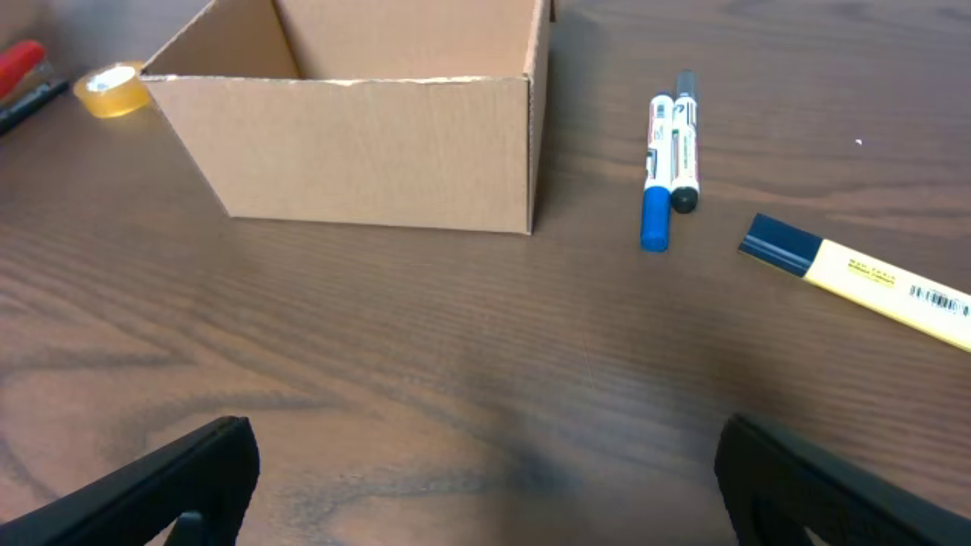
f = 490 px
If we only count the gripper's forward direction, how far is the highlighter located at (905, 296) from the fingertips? 131 mm
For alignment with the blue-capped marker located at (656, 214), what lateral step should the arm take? right by 95 mm
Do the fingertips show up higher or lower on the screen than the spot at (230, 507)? higher
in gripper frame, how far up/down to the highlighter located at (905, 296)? down by 34 mm
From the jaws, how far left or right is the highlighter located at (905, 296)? right by 197 mm
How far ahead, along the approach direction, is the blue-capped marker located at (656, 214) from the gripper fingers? 186 mm
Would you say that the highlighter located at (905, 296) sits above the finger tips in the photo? yes
